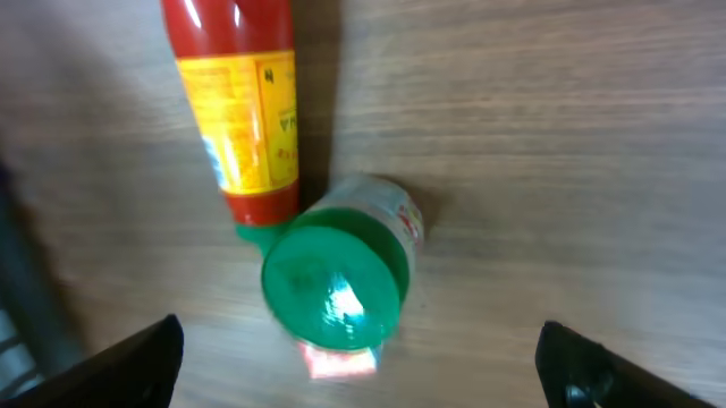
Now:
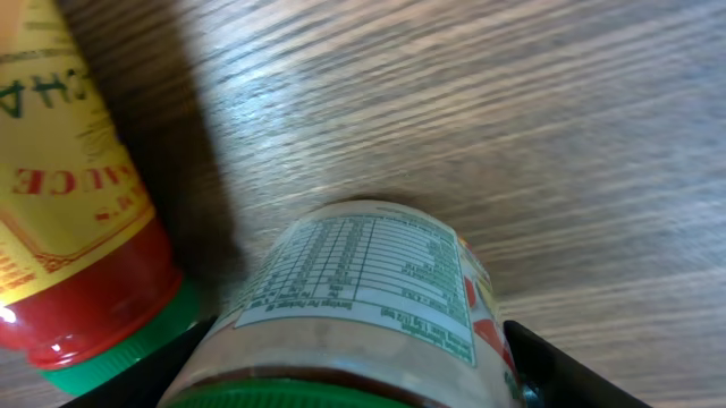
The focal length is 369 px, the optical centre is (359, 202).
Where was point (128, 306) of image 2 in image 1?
[282, 209]
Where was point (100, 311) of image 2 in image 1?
[274, 207]
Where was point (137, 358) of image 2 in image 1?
[277, 232]
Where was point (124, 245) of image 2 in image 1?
[289, 184]
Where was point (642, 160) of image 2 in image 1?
[505, 207]
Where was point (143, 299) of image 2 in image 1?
[287, 208]
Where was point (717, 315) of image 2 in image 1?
[527, 285]
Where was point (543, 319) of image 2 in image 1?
[454, 270]
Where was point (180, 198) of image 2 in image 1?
[305, 170]
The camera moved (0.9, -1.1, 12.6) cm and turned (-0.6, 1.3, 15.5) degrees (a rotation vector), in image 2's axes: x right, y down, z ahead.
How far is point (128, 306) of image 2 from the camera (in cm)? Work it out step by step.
Match in image 1: (282, 209)
Lens distortion: small
Without the rotation = (282, 209) rotated by (0.6, -1.3, -15.5) degrees = (278, 227)
Shift in x = 278 - 128 = 150 px
Pixels from centre = 278 - 359 = -81 px
Depth = (focal length * move right - pixels from centre * move ahead) / shift = (369 * 0.9 - (-81) * 12.6) / 150 = (332.1 - (-1020.6)) / 150 = 1352.7 / 150 = 9.0 cm
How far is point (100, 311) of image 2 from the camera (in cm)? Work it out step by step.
Match in image 1: (274, 207)
Lens distortion: small
Without the rotation = (274, 207) rotated by (0.6, -1.3, -15.5) degrees = (269, 227)
Shift in x = 269 - 100 = 169 px
Pixels from centre = 269 - 359 = -90 px
Depth = (focal length * move right - pixels from centre * move ahead) / shift = (369 * 0.9 - (-90) * 12.6) / 169 = (332.1 - (-1134)) / 169 = 1466.1 / 169 = 8.7 cm
